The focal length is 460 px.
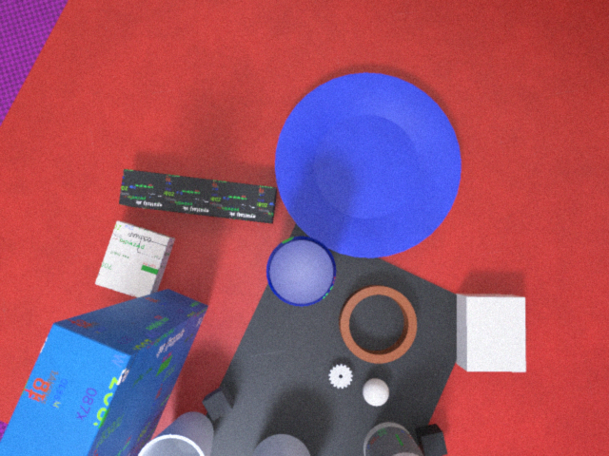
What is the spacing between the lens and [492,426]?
606mm

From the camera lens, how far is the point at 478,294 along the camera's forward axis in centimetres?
61.2

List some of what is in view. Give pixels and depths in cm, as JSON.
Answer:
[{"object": "gear", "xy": [343, 378], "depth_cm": 59.0}, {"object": "block", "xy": [431, 440], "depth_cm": 57.2}, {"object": "jar", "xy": [301, 271], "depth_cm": 47.0}, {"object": "box", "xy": [491, 332], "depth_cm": 57.2}]

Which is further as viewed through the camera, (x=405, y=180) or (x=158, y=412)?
(x=405, y=180)

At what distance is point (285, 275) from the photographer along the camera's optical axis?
47.0 centimetres

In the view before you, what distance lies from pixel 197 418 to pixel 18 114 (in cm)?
46.3

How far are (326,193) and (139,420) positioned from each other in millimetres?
342

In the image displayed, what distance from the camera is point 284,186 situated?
0.597m

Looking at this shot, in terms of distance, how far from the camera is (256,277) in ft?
1.997

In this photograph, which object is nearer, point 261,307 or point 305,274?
point 305,274

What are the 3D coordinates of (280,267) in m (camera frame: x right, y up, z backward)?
(-0.025, -0.040, -0.470)

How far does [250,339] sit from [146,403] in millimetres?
176

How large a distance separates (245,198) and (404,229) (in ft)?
0.693

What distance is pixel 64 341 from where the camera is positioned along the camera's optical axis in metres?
0.316

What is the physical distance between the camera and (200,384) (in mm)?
600

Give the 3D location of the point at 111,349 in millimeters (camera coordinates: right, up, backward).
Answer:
(-133, -83, -316)

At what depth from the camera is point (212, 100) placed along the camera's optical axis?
619 mm
